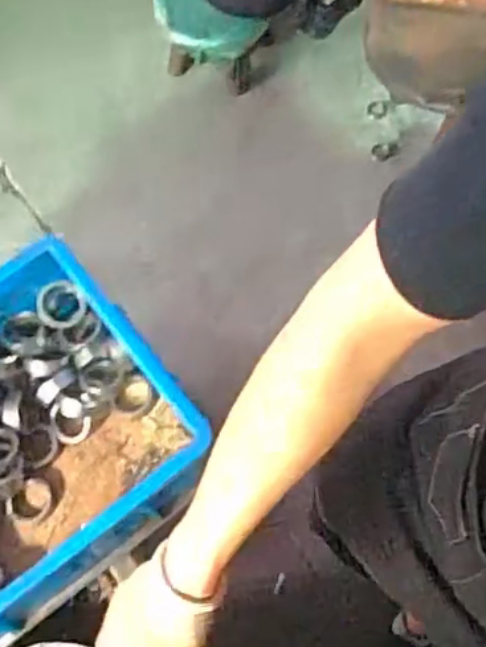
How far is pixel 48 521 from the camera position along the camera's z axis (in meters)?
0.73

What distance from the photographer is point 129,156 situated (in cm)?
180.5

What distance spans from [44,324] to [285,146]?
1236mm

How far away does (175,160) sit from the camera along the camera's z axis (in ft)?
5.88

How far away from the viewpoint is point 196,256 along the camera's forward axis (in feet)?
5.50

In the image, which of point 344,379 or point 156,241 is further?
point 156,241

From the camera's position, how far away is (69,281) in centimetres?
72.7

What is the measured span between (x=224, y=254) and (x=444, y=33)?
64.4 cm

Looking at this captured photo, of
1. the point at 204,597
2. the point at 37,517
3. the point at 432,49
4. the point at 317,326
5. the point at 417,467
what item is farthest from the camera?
the point at 432,49

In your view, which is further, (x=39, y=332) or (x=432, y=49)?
(x=432, y=49)

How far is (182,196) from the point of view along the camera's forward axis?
5.739 ft

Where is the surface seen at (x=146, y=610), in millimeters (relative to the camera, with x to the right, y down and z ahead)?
(-75, 224, 573)

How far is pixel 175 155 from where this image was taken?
1.80 meters

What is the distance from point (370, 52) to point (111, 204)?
2.157ft

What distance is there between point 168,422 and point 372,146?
1260 mm

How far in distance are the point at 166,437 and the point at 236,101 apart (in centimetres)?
137.6

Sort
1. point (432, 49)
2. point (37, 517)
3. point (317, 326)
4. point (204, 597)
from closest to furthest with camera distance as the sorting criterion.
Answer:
point (317, 326), point (204, 597), point (37, 517), point (432, 49)

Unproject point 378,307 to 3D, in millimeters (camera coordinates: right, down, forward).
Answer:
(81, -9, 446)

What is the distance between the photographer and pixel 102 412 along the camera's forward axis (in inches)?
29.13

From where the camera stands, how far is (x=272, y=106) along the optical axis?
201.5 centimetres

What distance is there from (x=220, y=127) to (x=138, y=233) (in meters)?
0.39

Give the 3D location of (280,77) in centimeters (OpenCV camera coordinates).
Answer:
(9.8, -62.1, 197.5)

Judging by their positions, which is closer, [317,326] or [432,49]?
[317,326]
